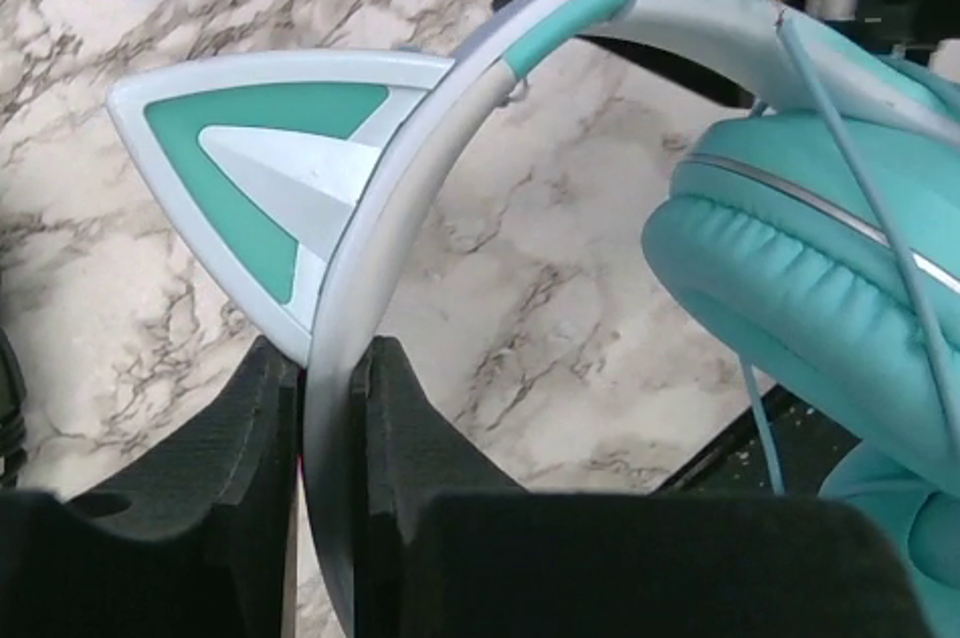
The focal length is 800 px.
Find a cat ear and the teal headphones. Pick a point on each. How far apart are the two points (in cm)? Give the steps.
Cat ear: at (253, 148), depth ≈ 12.2 cm
Teal headphones: at (298, 164), depth ≈ 12.2 cm
Difference in the image plane ≈ 0.7 cm
Depth difference = 12.2 − 12.2 = 0.0 cm
Straight-line distance = √(difference in the image plane² + depth difference²) = √(0.7² + 0.0²) = 0.7 cm
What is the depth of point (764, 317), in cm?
12.8
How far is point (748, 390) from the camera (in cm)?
37.3
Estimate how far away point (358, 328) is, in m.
0.12
